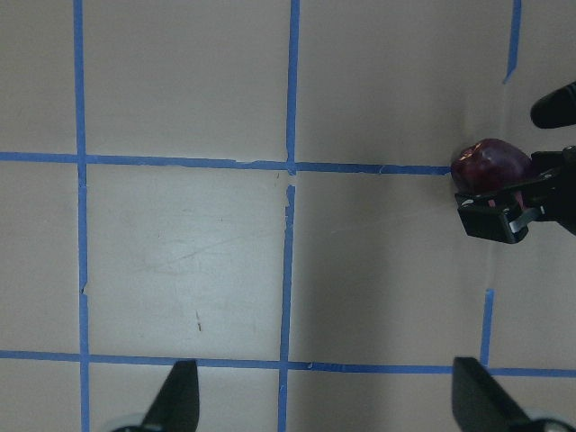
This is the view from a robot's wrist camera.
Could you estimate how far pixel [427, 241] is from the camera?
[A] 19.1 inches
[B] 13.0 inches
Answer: A
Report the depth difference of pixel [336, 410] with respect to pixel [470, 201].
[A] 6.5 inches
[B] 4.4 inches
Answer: B
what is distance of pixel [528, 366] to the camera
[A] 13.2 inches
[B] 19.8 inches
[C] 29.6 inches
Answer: B
